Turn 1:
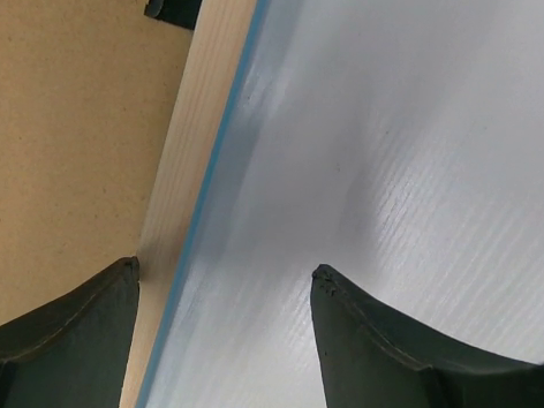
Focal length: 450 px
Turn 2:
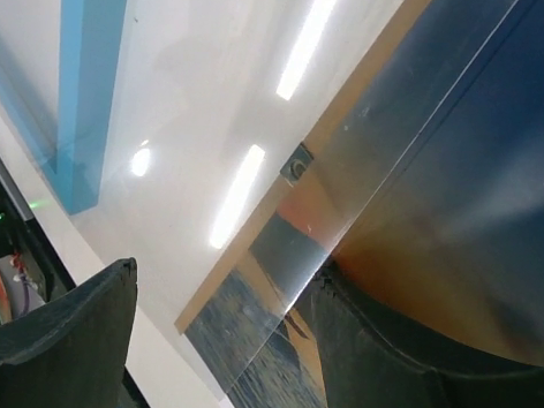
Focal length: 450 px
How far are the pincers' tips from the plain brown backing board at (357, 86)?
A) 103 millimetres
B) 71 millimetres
B)

